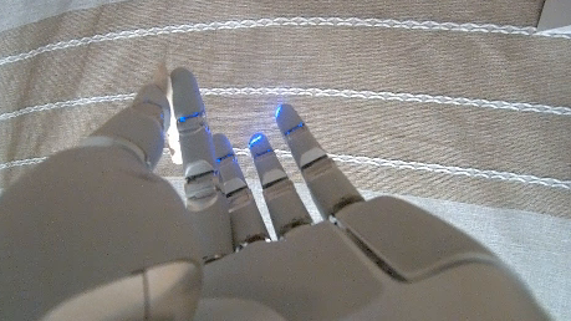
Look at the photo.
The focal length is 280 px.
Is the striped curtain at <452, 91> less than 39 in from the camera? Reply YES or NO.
YES

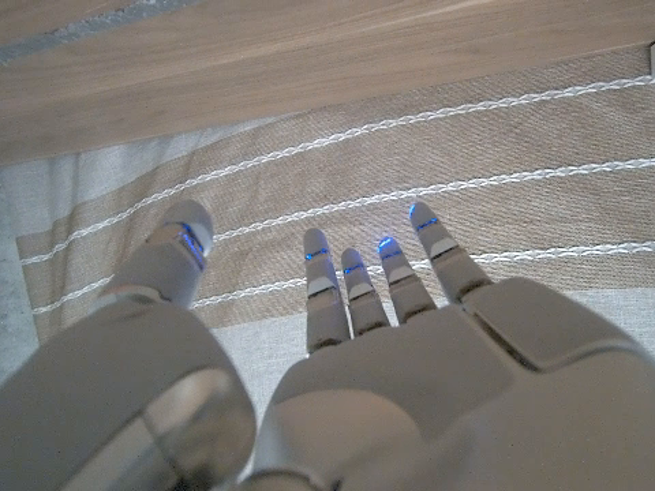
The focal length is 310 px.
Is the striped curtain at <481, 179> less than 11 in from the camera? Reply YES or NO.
NO

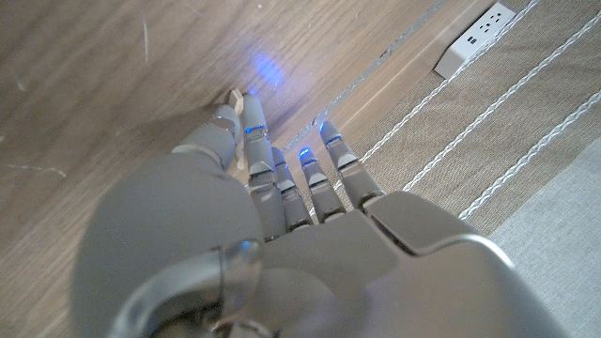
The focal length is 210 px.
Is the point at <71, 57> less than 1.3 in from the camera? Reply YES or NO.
NO

